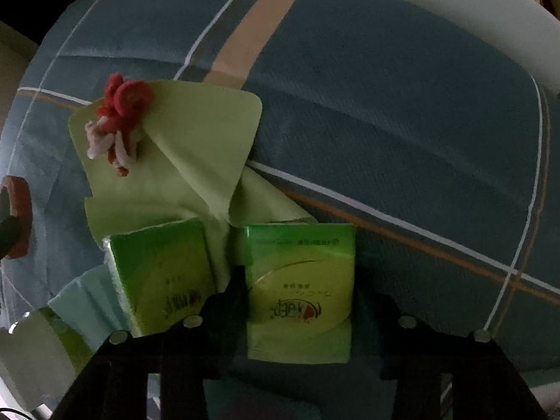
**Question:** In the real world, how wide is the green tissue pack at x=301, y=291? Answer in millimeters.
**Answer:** 43 mm

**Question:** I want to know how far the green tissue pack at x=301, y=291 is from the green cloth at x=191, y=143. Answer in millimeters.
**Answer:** 91 mm

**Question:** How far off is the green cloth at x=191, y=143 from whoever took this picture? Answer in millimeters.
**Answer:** 125 mm

